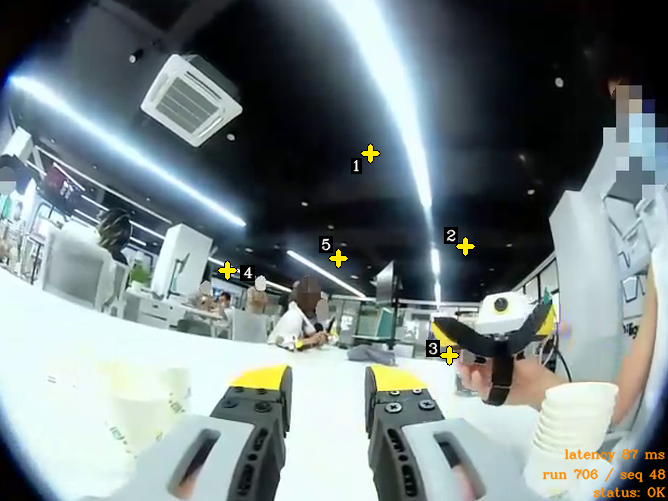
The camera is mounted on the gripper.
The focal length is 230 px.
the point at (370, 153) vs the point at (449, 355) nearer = point at (370, 153)
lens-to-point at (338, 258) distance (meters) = 5.19
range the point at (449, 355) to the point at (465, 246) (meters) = 2.53
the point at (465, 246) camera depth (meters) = 3.68
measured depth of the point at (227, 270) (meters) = 5.84
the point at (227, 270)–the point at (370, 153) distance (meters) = 5.10
